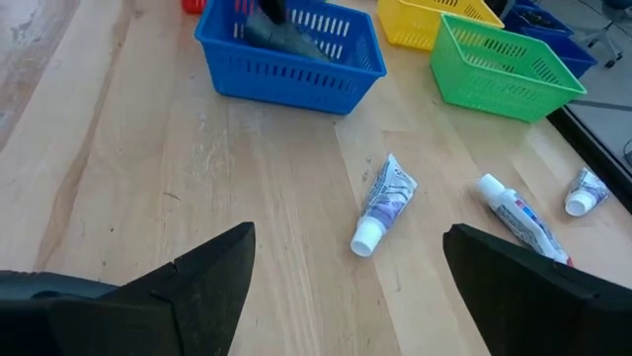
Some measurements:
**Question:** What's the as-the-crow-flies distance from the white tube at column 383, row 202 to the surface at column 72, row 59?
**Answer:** 28.0 cm

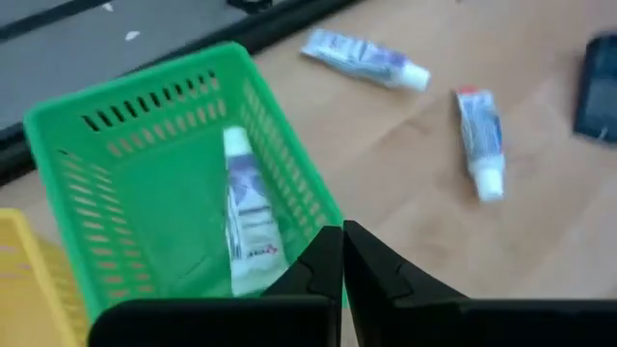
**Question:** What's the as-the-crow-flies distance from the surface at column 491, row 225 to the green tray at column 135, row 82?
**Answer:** 24.8 cm

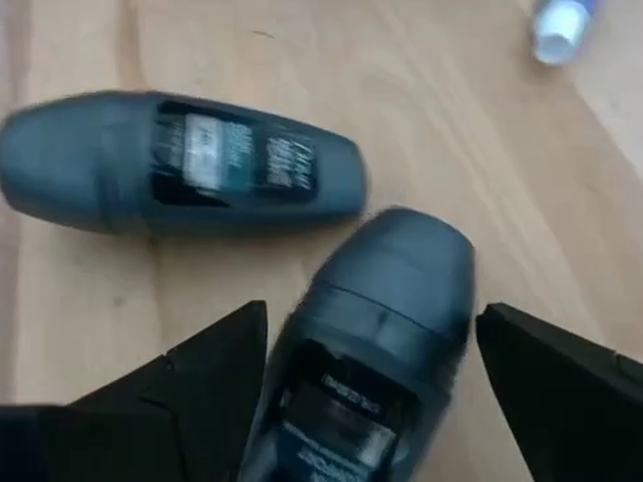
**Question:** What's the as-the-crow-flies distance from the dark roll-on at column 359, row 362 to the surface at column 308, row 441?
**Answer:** 1.9 cm

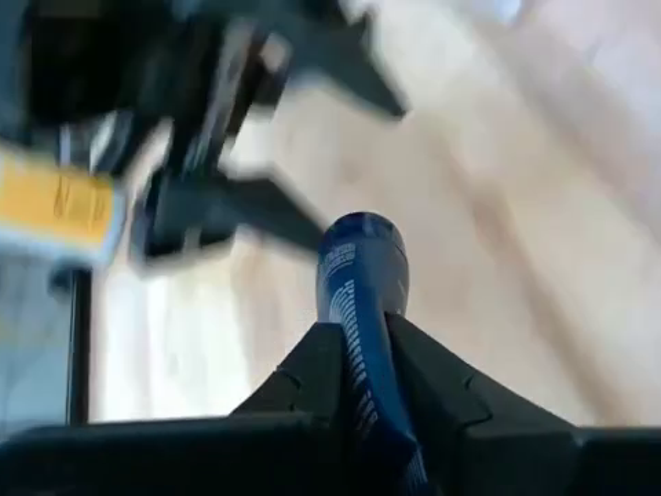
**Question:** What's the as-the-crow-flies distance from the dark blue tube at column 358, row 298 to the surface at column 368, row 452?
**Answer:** 3.9 cm

